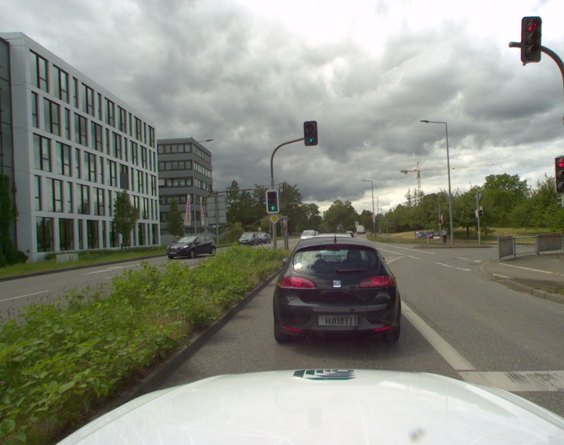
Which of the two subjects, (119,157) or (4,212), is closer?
(4,212)

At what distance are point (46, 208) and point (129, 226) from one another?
660 cm

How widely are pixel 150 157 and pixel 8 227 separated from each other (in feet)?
85.1

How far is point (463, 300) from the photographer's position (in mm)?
7601

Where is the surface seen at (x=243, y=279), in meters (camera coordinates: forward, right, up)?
(8.52, -0.83, -1.28)

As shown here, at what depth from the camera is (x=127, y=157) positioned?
49.2 meters

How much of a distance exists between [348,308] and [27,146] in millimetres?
36309

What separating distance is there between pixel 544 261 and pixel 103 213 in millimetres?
42177

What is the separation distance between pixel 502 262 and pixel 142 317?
14.5 metres

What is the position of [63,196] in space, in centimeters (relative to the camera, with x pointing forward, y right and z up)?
(3684, -2003, 232)

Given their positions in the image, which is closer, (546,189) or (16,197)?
(16,197)

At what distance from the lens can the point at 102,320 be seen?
16.7 feet

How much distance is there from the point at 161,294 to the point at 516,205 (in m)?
52.2

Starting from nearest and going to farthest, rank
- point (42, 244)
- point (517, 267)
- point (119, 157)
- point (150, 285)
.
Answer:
point (150, 285) → point (517, 267) → point (42, 244) → point (119, 157)

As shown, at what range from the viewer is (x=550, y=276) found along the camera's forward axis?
10407 mm

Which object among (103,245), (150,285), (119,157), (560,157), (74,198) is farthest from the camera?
(119,157)

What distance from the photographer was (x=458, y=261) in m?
16.7

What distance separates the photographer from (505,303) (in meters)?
7.18

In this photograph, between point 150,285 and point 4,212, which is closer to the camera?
point 150,285

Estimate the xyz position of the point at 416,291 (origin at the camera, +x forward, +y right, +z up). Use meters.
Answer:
(8.87, 3.39, -1.70)

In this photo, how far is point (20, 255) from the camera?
32264mm

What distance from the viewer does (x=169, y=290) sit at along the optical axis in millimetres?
6815

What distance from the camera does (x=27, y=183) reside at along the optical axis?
107 ft
